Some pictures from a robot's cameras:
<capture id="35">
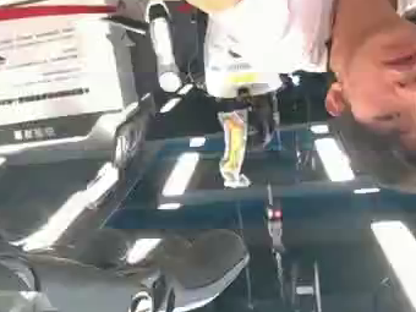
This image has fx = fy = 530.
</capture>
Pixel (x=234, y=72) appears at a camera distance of 7 ft.
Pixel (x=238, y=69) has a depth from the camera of 7 ft.
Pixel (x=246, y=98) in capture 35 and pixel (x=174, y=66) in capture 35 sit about 1 ft from each other.
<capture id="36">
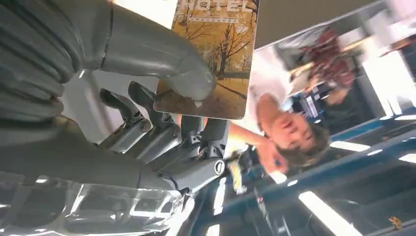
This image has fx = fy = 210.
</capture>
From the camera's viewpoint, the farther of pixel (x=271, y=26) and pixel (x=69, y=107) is pixel (x=69, y=107).
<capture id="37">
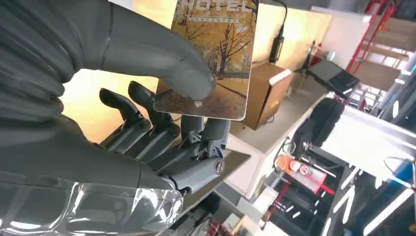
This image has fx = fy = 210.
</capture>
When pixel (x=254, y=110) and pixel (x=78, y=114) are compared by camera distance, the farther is pixel (x=254, y=110).
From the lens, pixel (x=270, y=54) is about 3 ft away.
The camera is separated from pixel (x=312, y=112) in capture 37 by 3 ft.
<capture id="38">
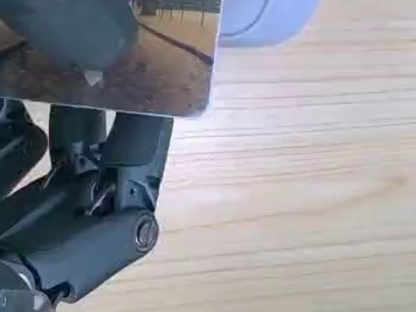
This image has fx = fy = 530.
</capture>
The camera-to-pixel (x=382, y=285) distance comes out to 1 ft.
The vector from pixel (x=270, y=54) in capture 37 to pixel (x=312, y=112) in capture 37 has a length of 1 ft.
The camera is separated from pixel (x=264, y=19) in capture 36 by 1 ft.
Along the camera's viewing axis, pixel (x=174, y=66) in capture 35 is 7 ft out.
